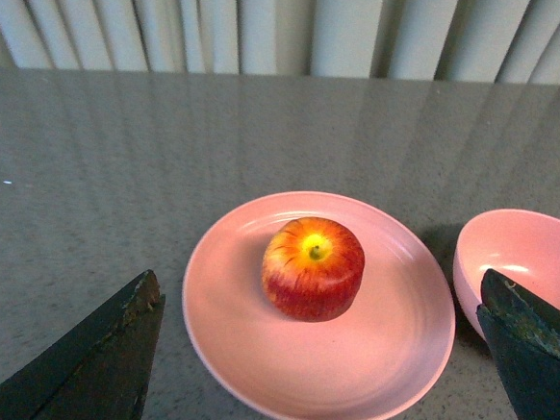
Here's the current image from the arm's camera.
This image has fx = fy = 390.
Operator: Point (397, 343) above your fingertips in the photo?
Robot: no
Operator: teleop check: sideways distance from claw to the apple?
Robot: 1.4 cm right
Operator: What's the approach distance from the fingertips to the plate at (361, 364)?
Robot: 9.1 cm
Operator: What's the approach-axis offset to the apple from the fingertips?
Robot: 11.8 cm
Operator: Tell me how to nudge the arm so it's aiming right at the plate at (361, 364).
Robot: 4.8 cm right / 16.3 cm down
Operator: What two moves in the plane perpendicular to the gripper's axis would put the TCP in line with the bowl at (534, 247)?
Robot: 20.5 cm right / 12.7 cm down
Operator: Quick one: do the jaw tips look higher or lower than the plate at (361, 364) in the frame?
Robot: higher
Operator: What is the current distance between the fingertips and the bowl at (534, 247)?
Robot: 29.8 cm
